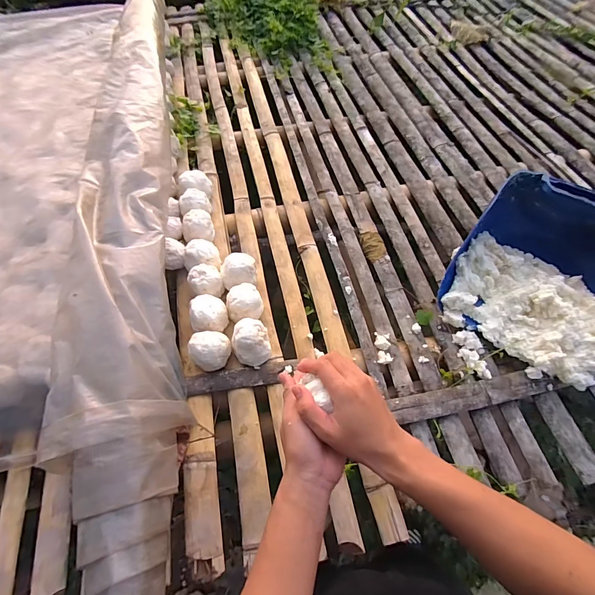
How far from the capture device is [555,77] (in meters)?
1.149

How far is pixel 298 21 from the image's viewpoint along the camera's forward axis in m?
1.301

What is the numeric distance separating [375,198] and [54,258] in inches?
28.24

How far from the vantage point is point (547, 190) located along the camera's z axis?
27.14 inches

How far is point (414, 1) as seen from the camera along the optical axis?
4.884 feet

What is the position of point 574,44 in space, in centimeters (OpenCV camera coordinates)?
(99.1, -90.4, 125.8)

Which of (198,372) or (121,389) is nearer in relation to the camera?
(121,389)

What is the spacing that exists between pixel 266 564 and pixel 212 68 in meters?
1.426

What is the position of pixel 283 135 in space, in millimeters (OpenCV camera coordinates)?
(-43, -479, 1042)

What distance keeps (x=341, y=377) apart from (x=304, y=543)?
0.171m

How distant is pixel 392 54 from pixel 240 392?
1312 mm

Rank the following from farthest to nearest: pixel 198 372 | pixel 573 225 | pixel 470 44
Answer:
pixel 470 44
pixel 573 225
pixel 198 372

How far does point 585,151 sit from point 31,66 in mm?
1694

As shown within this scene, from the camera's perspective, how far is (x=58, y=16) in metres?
1.317

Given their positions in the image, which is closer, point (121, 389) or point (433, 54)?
point (121, 389)

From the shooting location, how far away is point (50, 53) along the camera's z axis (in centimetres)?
125.0

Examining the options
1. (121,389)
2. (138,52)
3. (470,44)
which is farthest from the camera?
(470,44)

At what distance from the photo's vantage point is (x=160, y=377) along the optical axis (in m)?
0.556

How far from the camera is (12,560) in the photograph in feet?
1.618

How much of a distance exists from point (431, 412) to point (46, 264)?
0.769 metres

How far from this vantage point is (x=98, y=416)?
0.472m

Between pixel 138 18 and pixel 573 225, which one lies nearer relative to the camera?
pixel 573 225

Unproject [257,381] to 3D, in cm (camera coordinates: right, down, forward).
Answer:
(-7.1, 14.8, 62.1)
